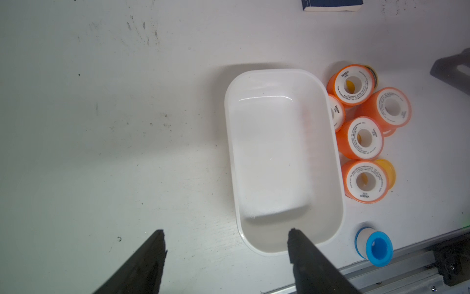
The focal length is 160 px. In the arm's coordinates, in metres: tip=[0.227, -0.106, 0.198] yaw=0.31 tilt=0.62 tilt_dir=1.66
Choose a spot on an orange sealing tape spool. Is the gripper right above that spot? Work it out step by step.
Orange sealing tape spool: pixel (359, 138)
Going straight down, the gripper lands at: (216, 192)
Offset right in the image ≈ 0.263 m
Offset up in the image ≈ 0.088 m
Image right, in the arm's axes = (cos(yaw), sin(yaw)) = (cos(0.31), sin(0.31)) = (0.952, 0.305)
Image up, in the arm's axes = (-sin(yaw), cos(yaw)) = (-0.305, 0.952)
Move = offset right × image right + offset up × image up = 0.263 × (0.952, 0.305) + 0.088 × (-0.305, 0.952) = (0.224, 0.164) m
New position = tip + move = (0.227, -0.106) + (0.224, 0.164) = (0.451, 0.058) m
Length of the move = √(0.224² + 0.164²) = 0.278 m
Lined up (within 0.02 m)? 0.278 ≥ 0.02, so no
